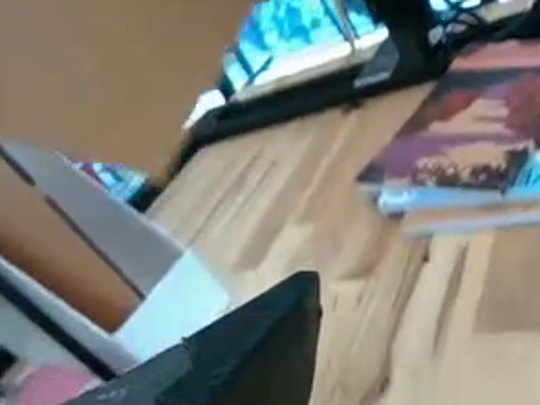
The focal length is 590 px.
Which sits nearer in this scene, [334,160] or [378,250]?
[378,250]

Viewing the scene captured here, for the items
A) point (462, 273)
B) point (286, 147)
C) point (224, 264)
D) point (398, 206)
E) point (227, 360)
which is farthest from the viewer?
point (286, 147)

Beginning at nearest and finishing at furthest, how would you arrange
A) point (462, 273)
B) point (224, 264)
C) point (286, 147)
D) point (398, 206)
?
point (462, 273)
point (398, 206)
point (224, 264)
point (286, 147)

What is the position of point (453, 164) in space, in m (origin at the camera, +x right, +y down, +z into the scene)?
(0.144, -0.031, 0.451)

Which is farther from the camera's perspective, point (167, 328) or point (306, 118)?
point (306, 118)

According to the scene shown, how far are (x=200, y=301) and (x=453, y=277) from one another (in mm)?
209

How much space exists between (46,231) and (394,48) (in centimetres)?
43.7

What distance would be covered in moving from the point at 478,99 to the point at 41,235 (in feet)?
1.209

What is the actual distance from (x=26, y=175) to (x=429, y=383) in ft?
1.081

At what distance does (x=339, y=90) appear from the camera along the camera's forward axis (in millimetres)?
722

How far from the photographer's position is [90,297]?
0.468m

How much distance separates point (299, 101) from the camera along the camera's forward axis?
2.497 feet

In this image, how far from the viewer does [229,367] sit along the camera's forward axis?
74mm

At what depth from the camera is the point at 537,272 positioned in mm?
343

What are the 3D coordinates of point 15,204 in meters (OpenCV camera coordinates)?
(-0.174, 0.001, 0.460)

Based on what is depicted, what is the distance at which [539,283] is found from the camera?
336mm

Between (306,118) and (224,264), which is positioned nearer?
(224,264)

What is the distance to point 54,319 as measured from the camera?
455 millimetres

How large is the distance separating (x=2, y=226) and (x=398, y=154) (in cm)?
30.1

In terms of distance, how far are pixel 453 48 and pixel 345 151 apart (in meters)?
0.173

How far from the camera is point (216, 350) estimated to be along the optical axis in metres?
0.078

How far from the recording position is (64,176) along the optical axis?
0.514 m

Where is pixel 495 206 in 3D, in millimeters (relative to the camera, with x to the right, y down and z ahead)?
(161, 3, 405)
